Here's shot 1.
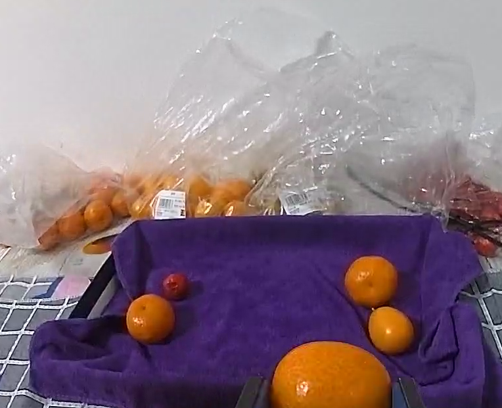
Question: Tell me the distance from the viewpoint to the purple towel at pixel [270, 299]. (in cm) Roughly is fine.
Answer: About 34 cm from the camera.

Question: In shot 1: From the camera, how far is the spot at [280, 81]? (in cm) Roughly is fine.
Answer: The spot at [280, 81] sits about 45 cm away.

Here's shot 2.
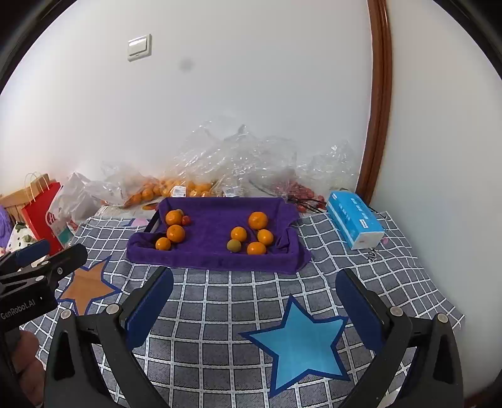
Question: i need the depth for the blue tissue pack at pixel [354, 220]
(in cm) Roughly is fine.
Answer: 38 cm.

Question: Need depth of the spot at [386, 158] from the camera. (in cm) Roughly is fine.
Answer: Looks like 54 cm.

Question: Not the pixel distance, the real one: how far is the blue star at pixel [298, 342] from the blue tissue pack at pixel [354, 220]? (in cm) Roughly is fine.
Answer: It comes to 28 cm.

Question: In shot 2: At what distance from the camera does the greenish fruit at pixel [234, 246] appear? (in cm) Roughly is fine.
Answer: Close to 38 cm.

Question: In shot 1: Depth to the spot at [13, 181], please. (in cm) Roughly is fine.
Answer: Somewhere near 41 cm.

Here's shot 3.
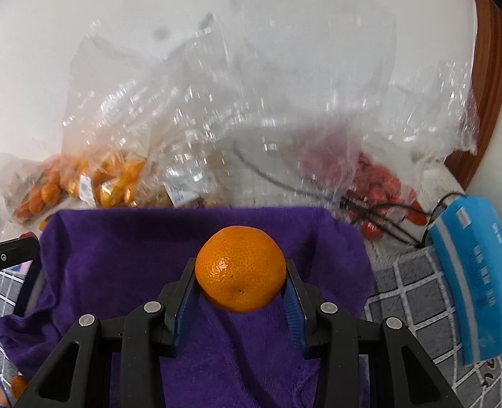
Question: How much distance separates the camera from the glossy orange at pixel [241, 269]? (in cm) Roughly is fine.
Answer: Roughly 9 cm from the viewpoint.

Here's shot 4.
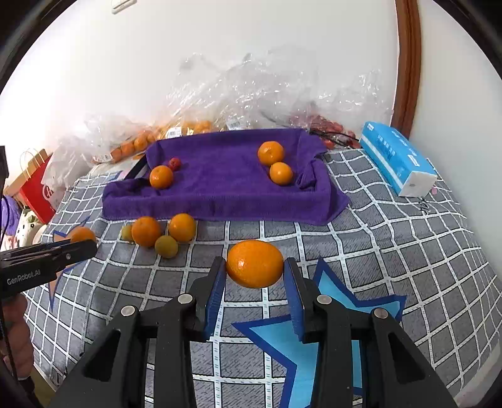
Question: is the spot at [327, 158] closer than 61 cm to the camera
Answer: Yes.

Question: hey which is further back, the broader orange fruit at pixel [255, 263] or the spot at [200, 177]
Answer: The more distant is the spot at [200, 177].

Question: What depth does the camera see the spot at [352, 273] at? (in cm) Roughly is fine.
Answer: About 17 cm from the camera.

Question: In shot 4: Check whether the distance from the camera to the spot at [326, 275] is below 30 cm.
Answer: Yes.

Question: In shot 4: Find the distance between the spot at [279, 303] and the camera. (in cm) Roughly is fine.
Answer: I'd say 16 cm.

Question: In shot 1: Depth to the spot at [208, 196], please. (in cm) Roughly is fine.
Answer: It's about 47 cm away.

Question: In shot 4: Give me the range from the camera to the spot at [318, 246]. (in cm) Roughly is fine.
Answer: It's 20 cm away.

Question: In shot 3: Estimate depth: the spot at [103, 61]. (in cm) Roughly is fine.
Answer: About 16 cm.

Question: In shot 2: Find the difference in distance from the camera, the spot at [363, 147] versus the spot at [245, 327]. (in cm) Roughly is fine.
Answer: Around 34 cm deeper.

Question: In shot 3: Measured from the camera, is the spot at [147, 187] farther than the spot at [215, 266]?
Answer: Yes.

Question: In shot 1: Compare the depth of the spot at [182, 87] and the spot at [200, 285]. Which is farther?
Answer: My answer is the spot at [182, 87].

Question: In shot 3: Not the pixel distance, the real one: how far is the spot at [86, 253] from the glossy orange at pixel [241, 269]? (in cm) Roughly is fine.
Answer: Just about 22 cm.

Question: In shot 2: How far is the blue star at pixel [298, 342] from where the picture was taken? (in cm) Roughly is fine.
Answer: About 23 cm from the camera.

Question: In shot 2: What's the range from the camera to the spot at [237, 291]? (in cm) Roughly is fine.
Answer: The spot at [237, 291] sits about 31 cm away.

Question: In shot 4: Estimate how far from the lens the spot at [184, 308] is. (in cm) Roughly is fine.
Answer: About 7 cm.

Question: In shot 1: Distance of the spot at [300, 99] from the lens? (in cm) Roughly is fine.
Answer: About 43 cm from the camera.

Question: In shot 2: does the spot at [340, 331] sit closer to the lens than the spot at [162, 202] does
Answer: Yes.

